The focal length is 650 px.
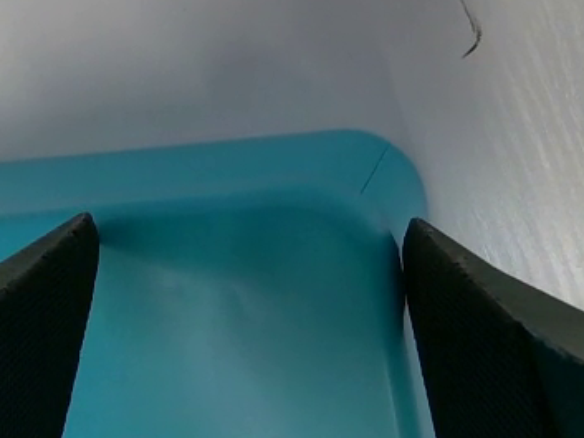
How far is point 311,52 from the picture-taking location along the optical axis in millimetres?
181

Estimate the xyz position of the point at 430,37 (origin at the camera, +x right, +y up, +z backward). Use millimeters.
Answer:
(37, 48, -170)

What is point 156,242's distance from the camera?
147 millimetres

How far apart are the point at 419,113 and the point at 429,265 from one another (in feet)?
0.206

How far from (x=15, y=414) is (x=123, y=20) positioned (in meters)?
0.132

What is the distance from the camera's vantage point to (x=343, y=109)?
0.186 m

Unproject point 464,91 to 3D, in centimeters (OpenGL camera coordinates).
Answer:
(4.6, 3.4, -17.3)

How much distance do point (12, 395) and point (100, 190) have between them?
0.085m

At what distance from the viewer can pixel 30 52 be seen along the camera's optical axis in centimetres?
21.2

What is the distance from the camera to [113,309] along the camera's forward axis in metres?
0.156

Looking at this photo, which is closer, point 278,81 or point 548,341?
point 548,341

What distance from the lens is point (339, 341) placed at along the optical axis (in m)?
0.148

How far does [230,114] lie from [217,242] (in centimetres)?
6.6

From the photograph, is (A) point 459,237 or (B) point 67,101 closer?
(A) point 459,237

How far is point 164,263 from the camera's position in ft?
0.488

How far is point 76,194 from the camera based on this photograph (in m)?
0.179

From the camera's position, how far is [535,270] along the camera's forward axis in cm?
18.9

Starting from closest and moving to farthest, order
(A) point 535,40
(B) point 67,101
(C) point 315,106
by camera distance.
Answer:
(A) point 535,40 → (C) point 315,106 → (B) point 67,101

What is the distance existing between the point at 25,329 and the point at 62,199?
0.251 feet

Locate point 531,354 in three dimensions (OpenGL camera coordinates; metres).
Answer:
(0.030, -0.017, -0.085)

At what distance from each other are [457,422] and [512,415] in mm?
26

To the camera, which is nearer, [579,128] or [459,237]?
[579,128]

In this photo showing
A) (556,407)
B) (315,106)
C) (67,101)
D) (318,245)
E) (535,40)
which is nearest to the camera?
(556,407)
